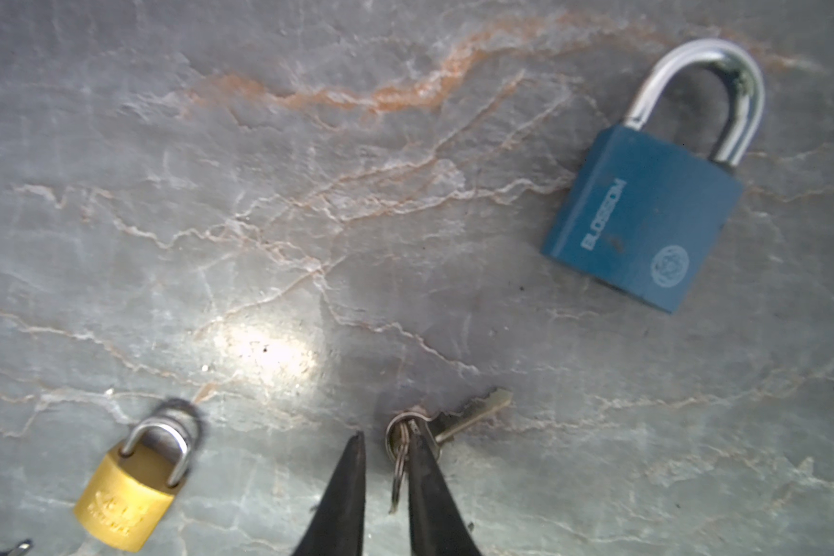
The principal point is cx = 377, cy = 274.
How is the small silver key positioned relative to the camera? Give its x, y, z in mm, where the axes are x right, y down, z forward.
27, 44, 103
